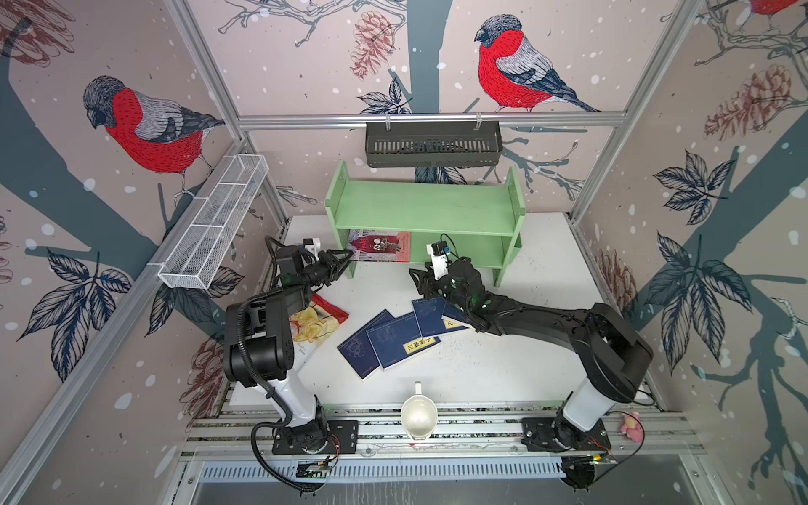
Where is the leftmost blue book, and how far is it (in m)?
(357, 350), 0.876 m
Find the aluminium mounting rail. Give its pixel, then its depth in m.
(632, 434), 0.729 m
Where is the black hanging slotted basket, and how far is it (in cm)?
(388, 143), 95.3 cm
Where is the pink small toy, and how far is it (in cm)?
(631, 426), 73.8 cm
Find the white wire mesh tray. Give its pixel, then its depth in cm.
(202, 243), 74.4 cm
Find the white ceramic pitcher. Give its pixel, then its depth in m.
(419, 413), 0.766 m
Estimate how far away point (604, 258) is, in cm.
107.5
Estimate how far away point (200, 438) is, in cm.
75.6
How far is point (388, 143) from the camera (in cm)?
95.3
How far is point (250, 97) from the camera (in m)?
0.904
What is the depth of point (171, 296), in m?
0.718
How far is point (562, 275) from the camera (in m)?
1.062
